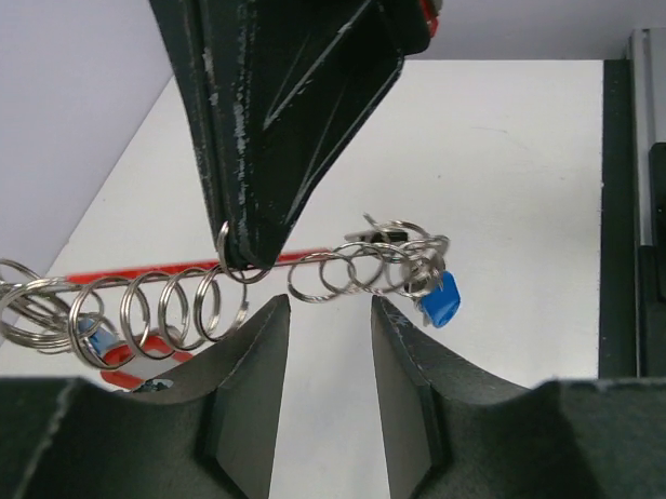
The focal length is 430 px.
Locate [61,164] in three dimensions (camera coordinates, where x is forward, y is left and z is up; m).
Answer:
(0.610, 0.394, 0.123)

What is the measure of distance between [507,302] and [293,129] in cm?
38.7

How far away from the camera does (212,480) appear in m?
0.065

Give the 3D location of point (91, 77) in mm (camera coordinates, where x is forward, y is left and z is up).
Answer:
(636, 364, 259)

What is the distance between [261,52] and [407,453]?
0.094 metres

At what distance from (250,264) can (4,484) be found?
0.089m

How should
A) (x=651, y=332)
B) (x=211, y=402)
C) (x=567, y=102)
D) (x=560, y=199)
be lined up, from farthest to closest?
(x=567, y=102)
(x=560, y=199)
(x=651, y=332)
(x=211, y=402)

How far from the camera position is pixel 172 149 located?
0.682 metres

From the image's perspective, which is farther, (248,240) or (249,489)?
(248,240)

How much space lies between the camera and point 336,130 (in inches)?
5.03

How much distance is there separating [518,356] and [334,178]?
1.031ft

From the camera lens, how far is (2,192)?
0.541m

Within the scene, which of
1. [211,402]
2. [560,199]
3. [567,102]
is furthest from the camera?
[567,102]

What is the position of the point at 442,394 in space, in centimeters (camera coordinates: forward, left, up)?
(6.5, -1.7, -2.3)

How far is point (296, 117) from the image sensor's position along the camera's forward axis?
0.115 meters

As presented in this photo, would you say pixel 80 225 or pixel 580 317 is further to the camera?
pixel 80 225

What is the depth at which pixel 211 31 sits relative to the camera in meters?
0.100

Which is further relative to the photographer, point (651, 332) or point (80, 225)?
point (80, 225)

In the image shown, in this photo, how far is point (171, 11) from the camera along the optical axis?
0.350 ft

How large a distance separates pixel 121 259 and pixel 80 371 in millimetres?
155

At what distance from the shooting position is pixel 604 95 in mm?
551

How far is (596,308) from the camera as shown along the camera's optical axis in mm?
417

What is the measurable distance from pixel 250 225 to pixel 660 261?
0.463 metres
